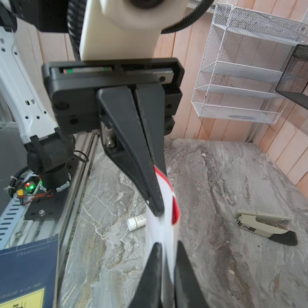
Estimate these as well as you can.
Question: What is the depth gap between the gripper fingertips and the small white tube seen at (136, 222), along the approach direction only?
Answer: roughly 223 millimeters

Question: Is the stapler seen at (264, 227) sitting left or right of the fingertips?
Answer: right

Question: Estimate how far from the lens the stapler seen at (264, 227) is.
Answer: roughly 436 millimeters

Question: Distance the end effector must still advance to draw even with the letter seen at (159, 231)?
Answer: roughly 11 millimeters

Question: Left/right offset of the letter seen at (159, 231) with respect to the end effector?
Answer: left: 4 millimeters

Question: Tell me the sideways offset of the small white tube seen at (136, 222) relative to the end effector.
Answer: left: 65 millimeters

